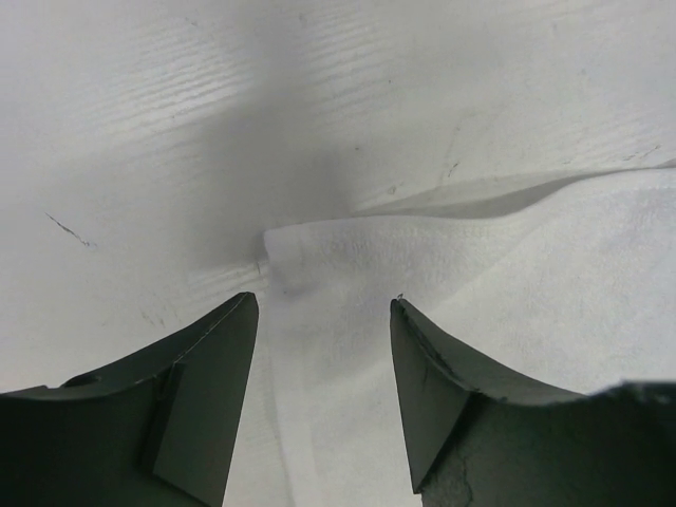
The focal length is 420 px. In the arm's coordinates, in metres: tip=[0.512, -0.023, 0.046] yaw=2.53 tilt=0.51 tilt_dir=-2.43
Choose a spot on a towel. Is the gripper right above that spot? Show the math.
Towel: at (560, 285)
Spot straight below the gripper: (316, 273)
Error right in the picture ≈ 0.115 m
Error up in the picture ≈ -0.012 m
Picture right, in the arm's axes = (cos(yaw), sin(yaw)) = (cos(2.53), sin(2.53)) = (-0.819, 0.574)
Picture up, in the arm's axes = (-sin(yaw), cos(yaw)) = (-0.574, -0.819)
Move = error right · picture right + error up · picture up = 0.115 · (-0.819, 0.574) + (-0.012) · (-0.574, -0.819) = (-0.087, 0.076) m
Target = tip + move = (0.512, -0.023) + (-0.087, 0.076) = (0.425, 0.053) m
Distance to move = √((-0.087)² + 0.076²) = 0.116 m
Lined up (within 0.02 m)? 0.116 ≥ 0.02, so no
